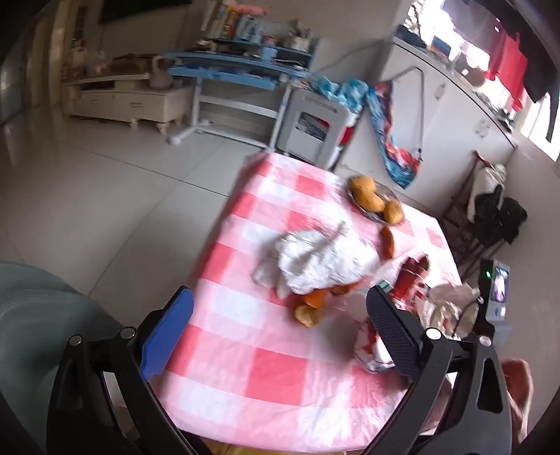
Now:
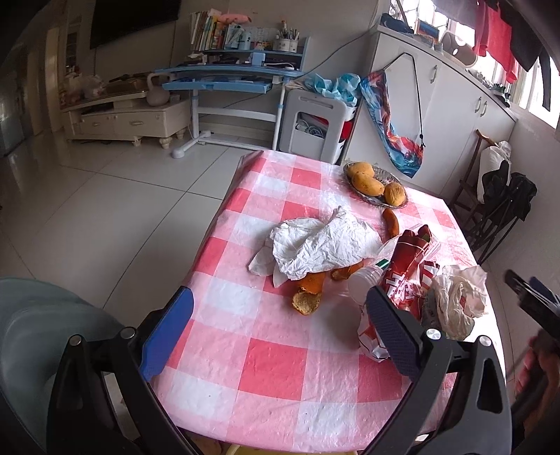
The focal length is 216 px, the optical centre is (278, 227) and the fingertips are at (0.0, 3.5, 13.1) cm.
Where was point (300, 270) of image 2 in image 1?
[307, 285]
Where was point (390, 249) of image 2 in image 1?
[389, 271]
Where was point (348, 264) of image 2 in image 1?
[349, 282]
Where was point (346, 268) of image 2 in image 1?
[347, 285]
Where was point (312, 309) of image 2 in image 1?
[314, 322]
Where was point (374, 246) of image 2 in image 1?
[373, 264]
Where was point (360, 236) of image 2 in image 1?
[361, 255]
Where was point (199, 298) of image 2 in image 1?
[206, 306]
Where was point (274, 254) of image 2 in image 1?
[280, 267]
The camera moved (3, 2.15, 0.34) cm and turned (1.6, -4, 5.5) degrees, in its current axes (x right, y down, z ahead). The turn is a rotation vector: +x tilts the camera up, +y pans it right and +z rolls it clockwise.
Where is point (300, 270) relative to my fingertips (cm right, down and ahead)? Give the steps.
Match in image 1: (307, 285)
Lens distortion: small
Corrected for the turn = (307, 285) rotated by (-1.6, 4, -5.5) degrees = (329, 288)
Parallax in x = 329 − 300 = 29 px
Pixels from centre = 329 − 278 = 51 px
Depth = (focal length × move right − pixels from centre × move ahead) ÷ parallax = (216 × 3 − 51 × 0.34) ÷ 29 = (648 − 17.34) ÷ 29 = 630.66 ÷ 29 = 21.7 cm
Right of the camera = (x − centre x) × depth ÷ focal length = (300 − 278) × 21.7 ÷ 216 = 2.2 cm
Down from the camera = (y − centre y) × depth ÷ focal length = (270 − 227) × 21.7 ÷ 216 = 4.3 cm
Offset = (right, down, depth) − fingertips = (2.2, 4.3, 21.7) − (0.0, 3.5, 13.1) = (2.2, 0.8, 8.6) cm
Between the fingers? no
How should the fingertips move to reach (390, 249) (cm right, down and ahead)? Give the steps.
Match in image 1: (389, 271)
Lens distortion: too large to triangulate
Estimated depth ≈ 25.0 cm
Right of the camera ≈ 14.3 cm
Down from the camera ≈ 2.8 cm
Offset = (right, down, depth) − fingertips = (14.3, 2.8, 25.0) − (0.0, 3.5, 13.1) = (14.3, -0.7, 11.9) cm
Between the fingers? no
